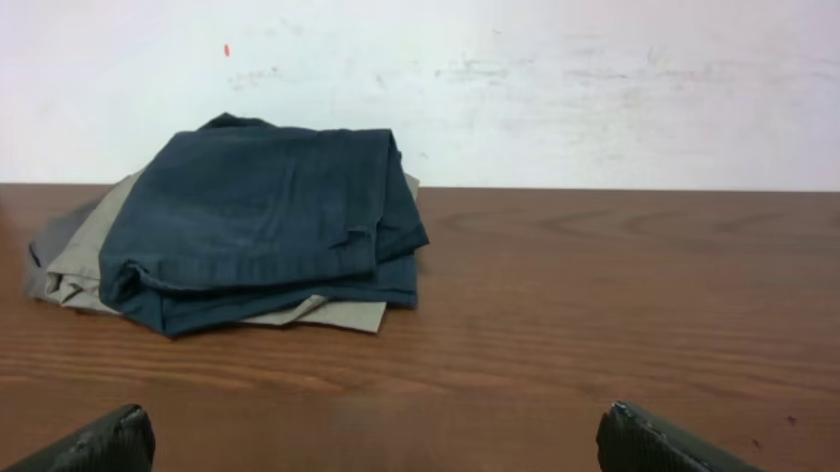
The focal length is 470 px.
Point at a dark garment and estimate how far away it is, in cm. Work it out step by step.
Position in the image: (269, 218)
Edge pixels: (109, 236), (412, 198)
Apparent size = √((412 − 109)² + (236 − 198)²) = 305 px
Real size ≈ 25.0 cm
Depth = focal length × real size ÷ apparent size = 470 × 25.0 ÷ 305 = 38.5 cm
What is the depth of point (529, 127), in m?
0.57
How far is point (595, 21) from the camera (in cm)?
50.4
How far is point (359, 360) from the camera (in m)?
0.34
